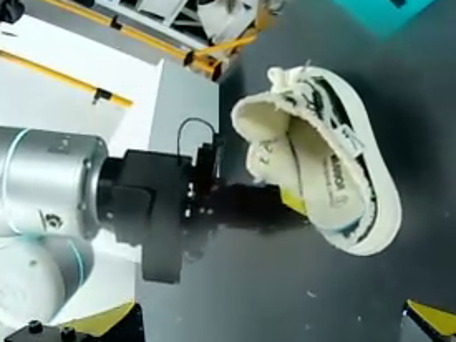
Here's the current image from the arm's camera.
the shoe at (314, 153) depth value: 352 mm.
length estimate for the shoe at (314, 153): 178 mm.
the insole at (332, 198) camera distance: 331 mm.
